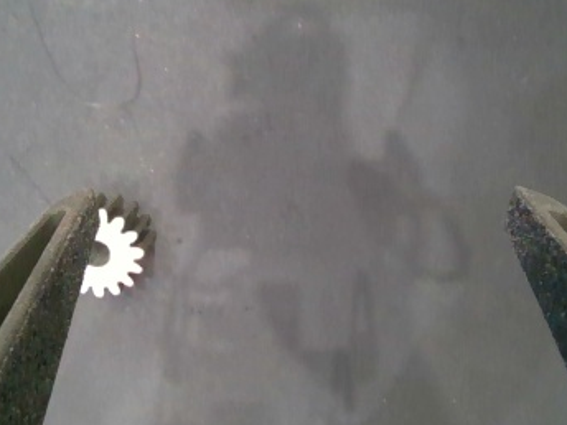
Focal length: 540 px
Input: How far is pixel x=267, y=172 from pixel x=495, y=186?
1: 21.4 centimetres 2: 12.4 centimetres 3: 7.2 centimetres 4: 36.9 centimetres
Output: 2
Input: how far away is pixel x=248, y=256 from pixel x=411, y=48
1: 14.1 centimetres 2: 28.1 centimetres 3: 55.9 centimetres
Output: 1
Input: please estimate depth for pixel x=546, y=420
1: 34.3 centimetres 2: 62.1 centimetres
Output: 1
